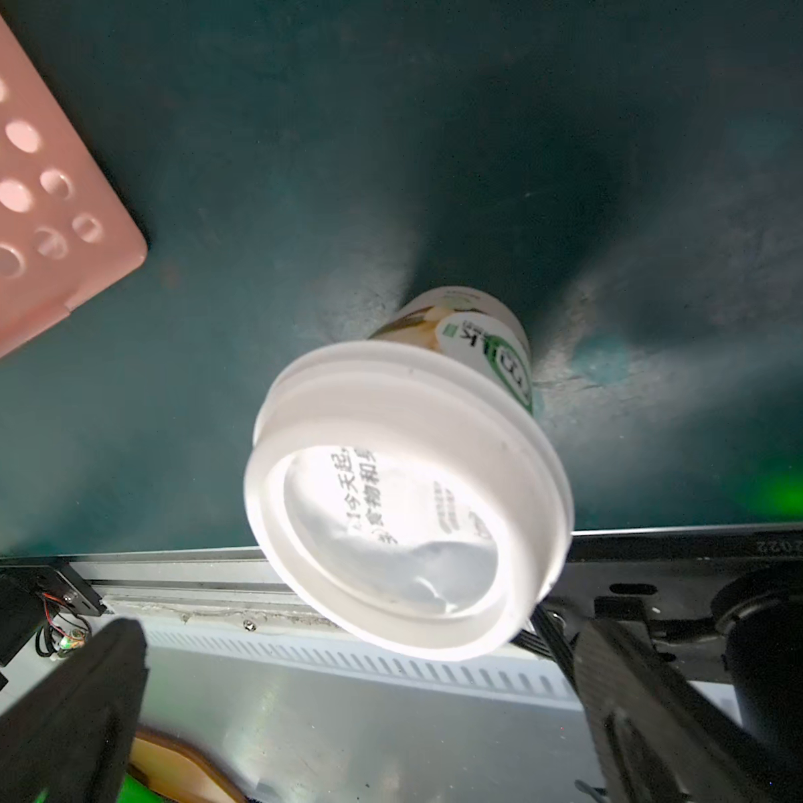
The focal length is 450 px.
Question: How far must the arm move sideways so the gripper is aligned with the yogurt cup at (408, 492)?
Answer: Right: 0.010 m

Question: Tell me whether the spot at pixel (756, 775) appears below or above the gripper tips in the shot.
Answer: Below

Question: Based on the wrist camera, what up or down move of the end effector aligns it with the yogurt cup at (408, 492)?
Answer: Up: 0.034 m

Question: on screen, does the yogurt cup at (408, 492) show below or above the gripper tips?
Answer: Above

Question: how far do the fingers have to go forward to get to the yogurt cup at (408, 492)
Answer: 0.006 m

